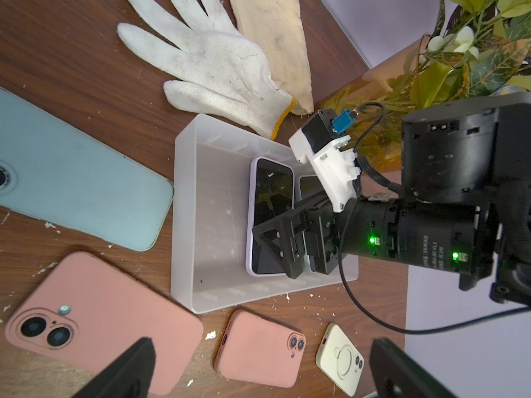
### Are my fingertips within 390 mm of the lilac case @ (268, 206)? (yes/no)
Yes

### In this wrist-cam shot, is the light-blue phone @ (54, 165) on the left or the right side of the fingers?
Left

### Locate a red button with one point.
Red button not visible

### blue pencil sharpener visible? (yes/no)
No

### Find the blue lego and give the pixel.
No blue lego in view

